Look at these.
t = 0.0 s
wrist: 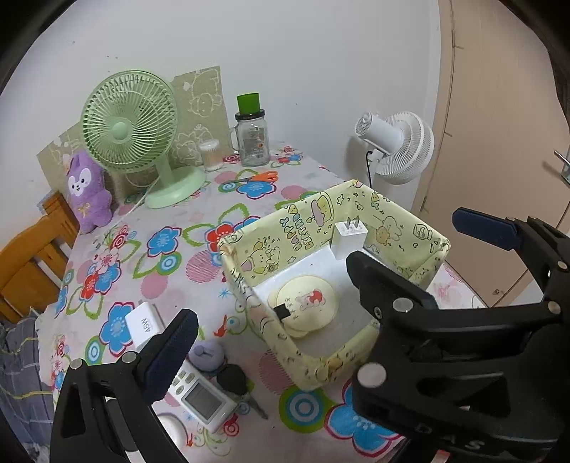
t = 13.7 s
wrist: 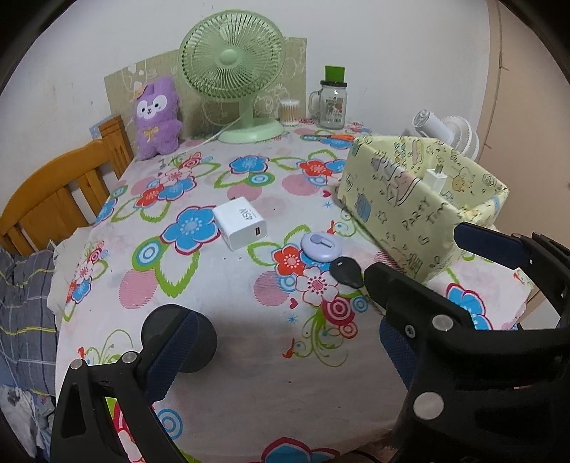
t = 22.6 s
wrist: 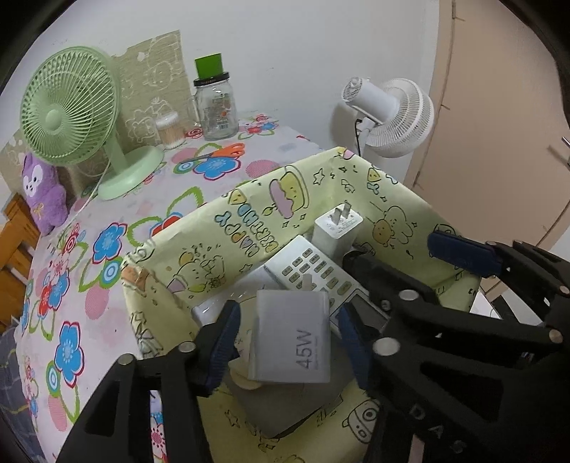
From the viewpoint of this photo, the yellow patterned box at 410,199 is 14 centimeters away.
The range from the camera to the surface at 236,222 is 15 centimeters.
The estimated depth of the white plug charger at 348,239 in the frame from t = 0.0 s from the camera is 27 centimeters.
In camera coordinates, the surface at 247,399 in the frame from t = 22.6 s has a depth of 14 centimeters.
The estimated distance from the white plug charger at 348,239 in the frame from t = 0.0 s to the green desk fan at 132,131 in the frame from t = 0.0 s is 40 centimeters.
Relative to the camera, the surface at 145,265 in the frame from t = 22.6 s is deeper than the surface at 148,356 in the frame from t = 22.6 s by 4 centimeters.
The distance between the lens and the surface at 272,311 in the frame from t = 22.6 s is 12 centimeters.
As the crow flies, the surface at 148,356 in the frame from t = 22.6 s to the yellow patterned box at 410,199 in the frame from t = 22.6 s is 19 centimeters.
